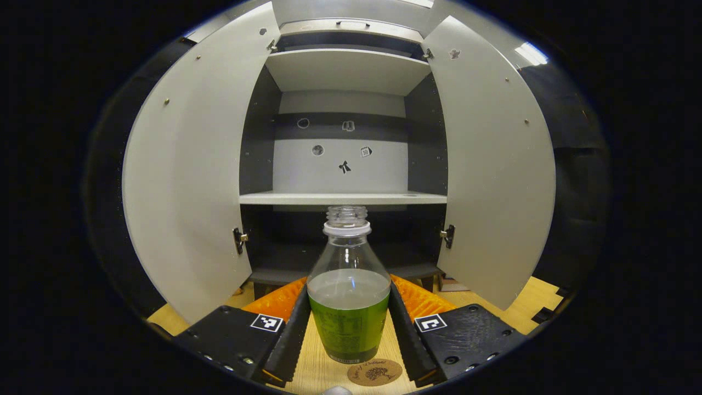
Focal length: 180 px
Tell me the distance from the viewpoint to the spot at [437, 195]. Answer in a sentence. From where the picture was taken, the spot at [437, 195] is about 16.3 inches away.
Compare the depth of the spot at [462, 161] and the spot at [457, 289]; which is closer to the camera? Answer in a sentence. Between the spot at [462, 161] and the spot at [457, 289], the lens is nearest to the spot at [462, 161].
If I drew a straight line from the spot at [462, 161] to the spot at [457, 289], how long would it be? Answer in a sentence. A straight line from the spot at [462, 161] to the spot at [457, 289] would be 17.8 inches long.
